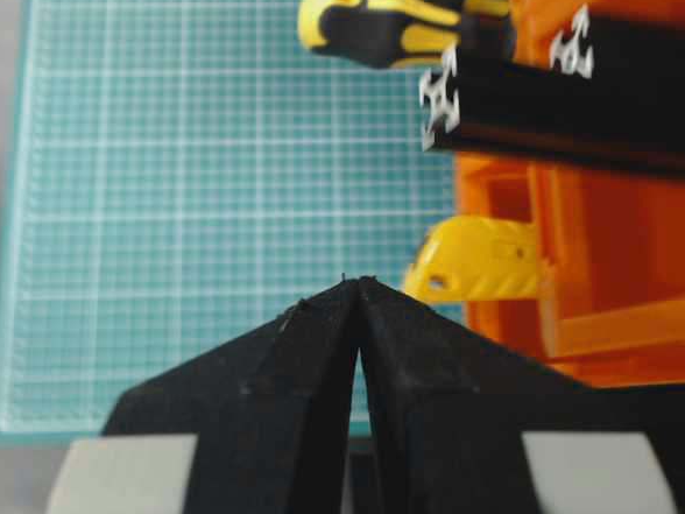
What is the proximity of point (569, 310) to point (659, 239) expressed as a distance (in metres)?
0.044

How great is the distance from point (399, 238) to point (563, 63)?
0.834ft

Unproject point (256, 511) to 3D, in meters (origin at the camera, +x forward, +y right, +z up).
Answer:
(0.077, -0.009, -0.026)

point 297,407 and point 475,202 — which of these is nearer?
point 297,407

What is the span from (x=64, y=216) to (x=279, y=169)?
0.132 meters

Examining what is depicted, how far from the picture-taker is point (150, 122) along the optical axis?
18.54 inches

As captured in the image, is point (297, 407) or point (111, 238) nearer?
point (297, 407)

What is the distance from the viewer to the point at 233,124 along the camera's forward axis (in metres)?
0.471

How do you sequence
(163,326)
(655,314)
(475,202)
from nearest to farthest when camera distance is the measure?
(655,314) → (475,202) → (163,326)

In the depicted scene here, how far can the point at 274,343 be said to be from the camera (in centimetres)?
10.7

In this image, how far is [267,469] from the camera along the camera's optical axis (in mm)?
77

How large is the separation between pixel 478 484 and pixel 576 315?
14.7 centimetres

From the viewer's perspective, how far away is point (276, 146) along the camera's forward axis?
18.45 inches

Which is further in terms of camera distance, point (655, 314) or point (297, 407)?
point (655, 314)

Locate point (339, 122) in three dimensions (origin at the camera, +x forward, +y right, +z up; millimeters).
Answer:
(472, -2, 83)

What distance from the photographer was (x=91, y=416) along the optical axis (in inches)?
17.00

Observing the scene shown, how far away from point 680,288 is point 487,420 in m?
0.175

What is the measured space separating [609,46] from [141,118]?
1.104 ft

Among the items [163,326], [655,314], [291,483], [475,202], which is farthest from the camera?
[163,326]

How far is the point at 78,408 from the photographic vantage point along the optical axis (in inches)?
17.03

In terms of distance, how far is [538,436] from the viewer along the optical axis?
0.078 m

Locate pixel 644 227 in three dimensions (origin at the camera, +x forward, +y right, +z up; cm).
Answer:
(23.2, 9.3, 0.9)

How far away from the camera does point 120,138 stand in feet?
1.537
